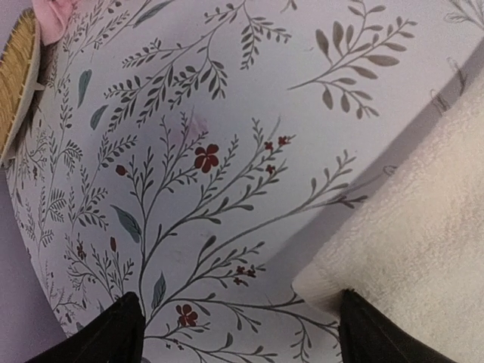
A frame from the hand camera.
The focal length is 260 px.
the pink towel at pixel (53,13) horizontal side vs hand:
Left
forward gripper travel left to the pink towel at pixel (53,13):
0.17 meters
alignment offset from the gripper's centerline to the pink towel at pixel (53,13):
Left 0.19 meters, up 0.16 meters
